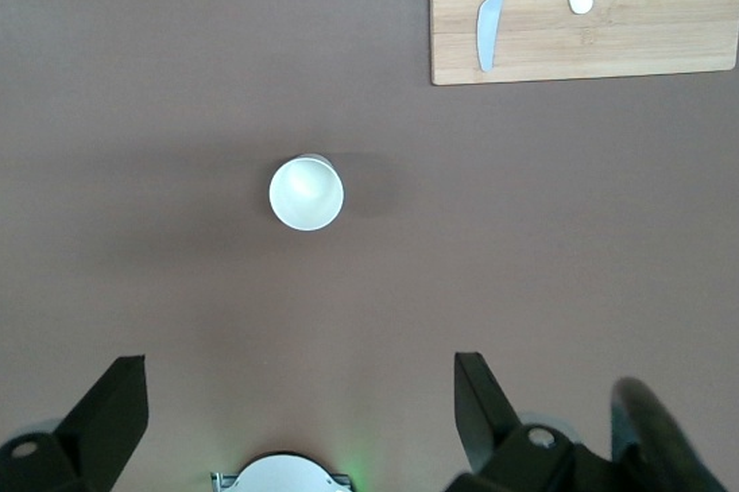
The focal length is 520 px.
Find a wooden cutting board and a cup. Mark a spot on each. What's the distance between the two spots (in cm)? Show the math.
Wooden cutting board: pixel (684, 31), depth: about 56.4 cm
Cup: pixel (306, 189), depth: about 58.3 cm
Offset across the image: about 44.7 cm
Depth offset = 58.3 - 56.4 = 1.9 cm
Total distance = sqrt(offset across the image^2 + depth offset^2) = sqrt(44.7^2 + 1.9^2) = 44.7 cm
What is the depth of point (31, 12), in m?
0.58
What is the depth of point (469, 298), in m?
0.64
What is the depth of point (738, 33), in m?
0.57
